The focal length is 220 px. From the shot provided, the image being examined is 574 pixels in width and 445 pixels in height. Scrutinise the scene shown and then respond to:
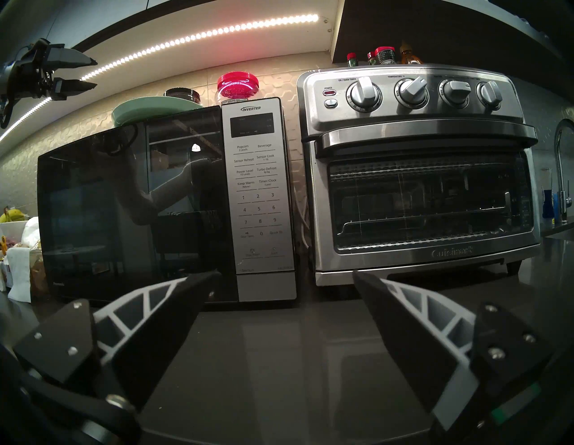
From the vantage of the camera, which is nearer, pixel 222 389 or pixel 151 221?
pixel 222 389

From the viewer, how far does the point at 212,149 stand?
12.12 inches

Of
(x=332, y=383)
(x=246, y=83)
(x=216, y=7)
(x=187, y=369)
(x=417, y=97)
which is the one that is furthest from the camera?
(x=246, y=83)

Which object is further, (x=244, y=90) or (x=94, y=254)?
(x=244, y=90)

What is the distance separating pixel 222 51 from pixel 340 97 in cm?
55.3

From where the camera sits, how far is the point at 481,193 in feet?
0.94

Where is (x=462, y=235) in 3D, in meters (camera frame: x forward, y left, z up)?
(0.289, -0.262, -0.026)

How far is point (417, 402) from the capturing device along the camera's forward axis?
12.8 centimetres

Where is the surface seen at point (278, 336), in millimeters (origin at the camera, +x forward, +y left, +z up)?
(246, 6, -139)

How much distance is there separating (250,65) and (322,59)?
245mm

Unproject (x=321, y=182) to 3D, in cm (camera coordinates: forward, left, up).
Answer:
(30.9, -5.3, 5.0)

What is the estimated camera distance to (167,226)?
1.039 feet

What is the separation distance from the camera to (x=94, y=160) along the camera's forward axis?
0.32 m

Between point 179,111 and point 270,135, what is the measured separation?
156 mm

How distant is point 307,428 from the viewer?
0.12 metres

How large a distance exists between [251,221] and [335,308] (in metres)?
0.17

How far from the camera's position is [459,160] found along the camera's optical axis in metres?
0.29

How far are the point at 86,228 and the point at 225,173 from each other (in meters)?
0.27

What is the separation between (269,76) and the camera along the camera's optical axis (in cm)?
69.0

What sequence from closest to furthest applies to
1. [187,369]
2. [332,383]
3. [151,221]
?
[332,383] < [187,369] < [151,221]

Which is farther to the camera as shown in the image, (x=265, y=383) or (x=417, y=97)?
(x=417, y=97)

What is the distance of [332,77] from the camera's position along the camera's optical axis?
29.8cm

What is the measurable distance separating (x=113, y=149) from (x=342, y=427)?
0.45 m
